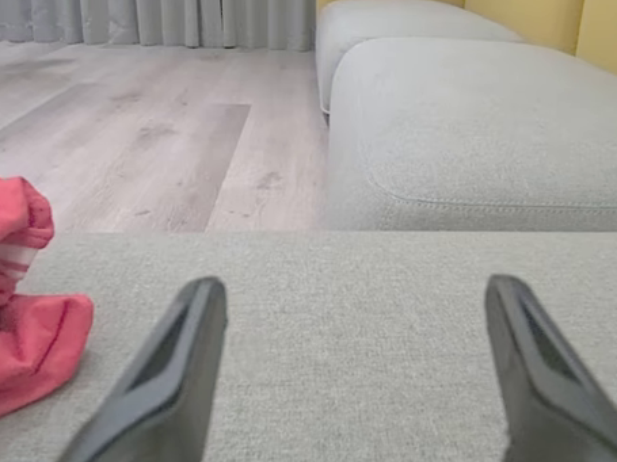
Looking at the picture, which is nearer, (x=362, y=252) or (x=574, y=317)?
(x=574, y=317)

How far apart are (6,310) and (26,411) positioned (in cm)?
5.4

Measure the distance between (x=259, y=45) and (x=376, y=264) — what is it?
3.47 m

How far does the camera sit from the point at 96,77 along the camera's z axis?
9.228 feet

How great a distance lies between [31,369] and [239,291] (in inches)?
4.92

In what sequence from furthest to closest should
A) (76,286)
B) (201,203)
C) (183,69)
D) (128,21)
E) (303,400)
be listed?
(128,21) → (183,69) → (201,203) → (76,286) → (303,400)

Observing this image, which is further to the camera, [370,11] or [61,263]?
[370,11]

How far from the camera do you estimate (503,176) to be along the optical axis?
66.9 centimetres

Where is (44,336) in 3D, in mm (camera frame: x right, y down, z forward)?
(-111, 45, 285)

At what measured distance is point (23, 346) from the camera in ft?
0.92

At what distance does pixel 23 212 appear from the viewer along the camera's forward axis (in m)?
0.31

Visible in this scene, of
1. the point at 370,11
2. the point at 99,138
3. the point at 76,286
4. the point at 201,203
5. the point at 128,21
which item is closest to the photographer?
the point at 76,286

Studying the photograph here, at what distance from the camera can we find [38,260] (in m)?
0.42

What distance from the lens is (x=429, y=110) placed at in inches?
34.03

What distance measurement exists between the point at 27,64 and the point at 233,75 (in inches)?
36.72

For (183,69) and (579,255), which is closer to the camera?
(579,255)

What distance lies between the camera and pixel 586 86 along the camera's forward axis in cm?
104.6

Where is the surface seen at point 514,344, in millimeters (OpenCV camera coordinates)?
(29, 16, 91)

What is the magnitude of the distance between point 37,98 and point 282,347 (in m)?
2.41

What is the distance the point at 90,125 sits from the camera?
6.976ft

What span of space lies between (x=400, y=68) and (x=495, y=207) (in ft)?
1.88

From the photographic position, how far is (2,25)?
11.967 ft

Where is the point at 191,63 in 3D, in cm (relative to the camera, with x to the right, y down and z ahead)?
(-54.6, -79.4, 318.6)
